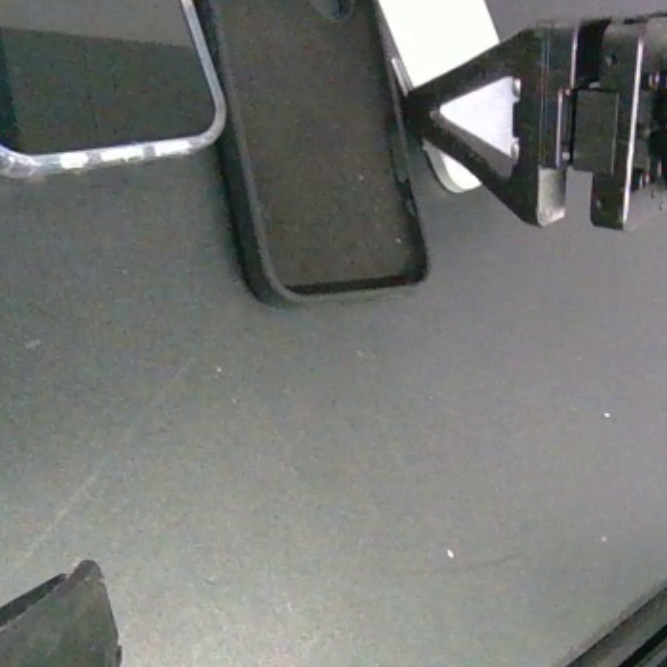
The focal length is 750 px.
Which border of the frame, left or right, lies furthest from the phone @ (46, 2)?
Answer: right
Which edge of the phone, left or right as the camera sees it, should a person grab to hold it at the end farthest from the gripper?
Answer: left
